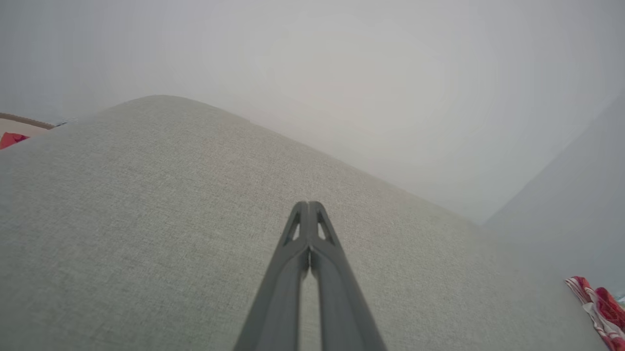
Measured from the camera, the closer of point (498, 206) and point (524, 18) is point (524, 18).
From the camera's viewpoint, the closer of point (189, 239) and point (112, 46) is point (189, 239).
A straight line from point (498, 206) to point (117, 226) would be 932 millimetres long.
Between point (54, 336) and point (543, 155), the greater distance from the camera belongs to point (543, 155).
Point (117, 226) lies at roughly 199 millimetres from the camera.
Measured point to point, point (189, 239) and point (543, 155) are 868 millimetres apart.
